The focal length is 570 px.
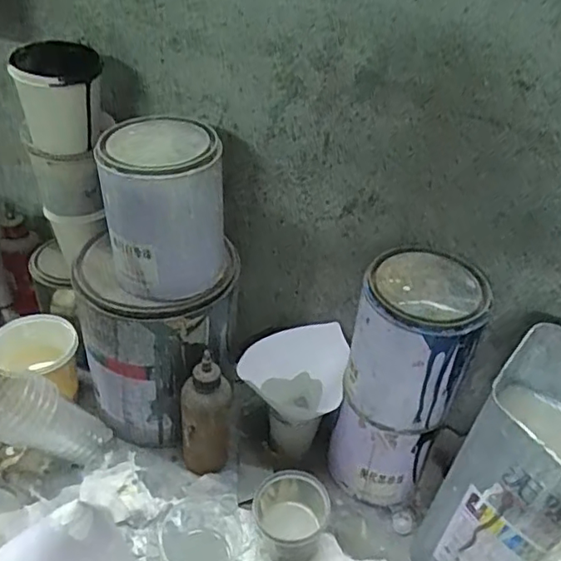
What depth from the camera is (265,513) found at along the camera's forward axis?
0.558m

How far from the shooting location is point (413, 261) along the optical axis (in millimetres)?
508

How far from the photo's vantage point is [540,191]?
460 millimetres

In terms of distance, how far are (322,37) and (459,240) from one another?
0.689 ft

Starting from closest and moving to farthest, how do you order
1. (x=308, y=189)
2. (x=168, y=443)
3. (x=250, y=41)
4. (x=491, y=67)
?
(x=491, y=67)
(x=250, y=41)
(x=308, y=189)
(x=168, y=443)

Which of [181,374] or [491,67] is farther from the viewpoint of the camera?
[181,374]

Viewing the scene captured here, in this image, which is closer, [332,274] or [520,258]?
[520,258]

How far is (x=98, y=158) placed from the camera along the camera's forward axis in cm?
46.0

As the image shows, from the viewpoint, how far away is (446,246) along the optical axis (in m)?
0.520

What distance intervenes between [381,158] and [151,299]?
24.5cm

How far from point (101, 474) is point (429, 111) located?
0.482 m

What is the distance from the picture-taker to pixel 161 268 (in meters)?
0.514

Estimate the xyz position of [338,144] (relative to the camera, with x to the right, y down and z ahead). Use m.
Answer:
(0.052, -0.123, 0.516)

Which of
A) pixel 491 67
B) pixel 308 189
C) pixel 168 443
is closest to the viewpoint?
pixel 491 67

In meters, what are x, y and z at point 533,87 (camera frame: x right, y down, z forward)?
(0.186, -0.141, 0.420)

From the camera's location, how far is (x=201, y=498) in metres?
0.593

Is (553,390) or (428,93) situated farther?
(553,390)

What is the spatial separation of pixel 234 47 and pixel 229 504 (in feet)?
1.461

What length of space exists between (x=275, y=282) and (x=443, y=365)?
22.6 centimetres

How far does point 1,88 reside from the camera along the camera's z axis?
64.5 cm

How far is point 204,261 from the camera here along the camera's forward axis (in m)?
0.531

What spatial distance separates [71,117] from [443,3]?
352 mm

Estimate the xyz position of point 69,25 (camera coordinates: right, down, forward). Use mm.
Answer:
(-192, -232, 520)
